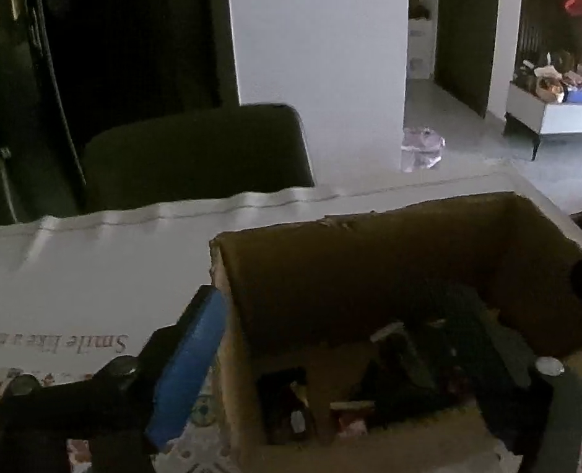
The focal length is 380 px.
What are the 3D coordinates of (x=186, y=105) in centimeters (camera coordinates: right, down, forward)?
(-41.3, -49.0, 136.4)

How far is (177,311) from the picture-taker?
0.40 metres

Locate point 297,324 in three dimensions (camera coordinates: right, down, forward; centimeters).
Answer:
(0.4, 7.2, 30.6)

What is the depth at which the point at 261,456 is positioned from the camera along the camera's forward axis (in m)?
0.14

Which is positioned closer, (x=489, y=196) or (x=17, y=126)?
(x=489, y=196)

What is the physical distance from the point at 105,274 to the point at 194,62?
1033 millimetres

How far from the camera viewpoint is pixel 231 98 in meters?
1.21

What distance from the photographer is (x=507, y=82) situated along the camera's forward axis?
206.8cm

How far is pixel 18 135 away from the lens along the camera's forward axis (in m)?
1.28

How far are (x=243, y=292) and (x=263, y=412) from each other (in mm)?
103

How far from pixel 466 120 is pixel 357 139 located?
155.2cm

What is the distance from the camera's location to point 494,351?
0.08 m

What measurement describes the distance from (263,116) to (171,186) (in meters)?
0.18

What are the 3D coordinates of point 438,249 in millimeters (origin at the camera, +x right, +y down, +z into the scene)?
(113, 11, 277)

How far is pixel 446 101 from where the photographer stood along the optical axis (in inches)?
109.66

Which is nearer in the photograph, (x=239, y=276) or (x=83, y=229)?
(x=239, y=276)

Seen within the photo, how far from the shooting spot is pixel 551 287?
23.0 centimetres

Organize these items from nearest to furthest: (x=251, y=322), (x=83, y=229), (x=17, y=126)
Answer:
(x=251, y=322) → (x=83, y=229) → (x=17, y=126)

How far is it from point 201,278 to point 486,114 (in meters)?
2.67

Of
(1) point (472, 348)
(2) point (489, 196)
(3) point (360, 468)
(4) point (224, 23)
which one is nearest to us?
(1) point (472, 348)

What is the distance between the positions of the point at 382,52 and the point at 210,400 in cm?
121.3

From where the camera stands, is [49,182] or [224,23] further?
[49,182]

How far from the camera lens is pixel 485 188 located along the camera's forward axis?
1.701 feet
